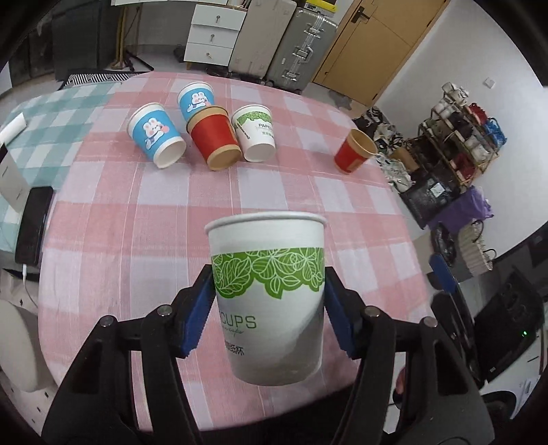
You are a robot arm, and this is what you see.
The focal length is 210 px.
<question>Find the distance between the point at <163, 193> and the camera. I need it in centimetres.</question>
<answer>27</answer>
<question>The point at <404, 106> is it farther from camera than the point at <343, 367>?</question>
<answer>Yep.</answer>
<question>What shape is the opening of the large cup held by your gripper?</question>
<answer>Round</answer>
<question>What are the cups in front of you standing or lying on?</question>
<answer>They are on a table with a pink checked covering.</answer>
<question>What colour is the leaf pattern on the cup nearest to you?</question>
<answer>Green</answer>
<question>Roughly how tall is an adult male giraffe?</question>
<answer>About 5 to 5.5 metres</answer>
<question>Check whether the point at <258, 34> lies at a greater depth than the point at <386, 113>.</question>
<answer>Nope.</answer>
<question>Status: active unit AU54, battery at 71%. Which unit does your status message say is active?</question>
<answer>The active unit is AU54.</answer>
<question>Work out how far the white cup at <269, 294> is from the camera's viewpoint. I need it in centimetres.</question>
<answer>9</answer>
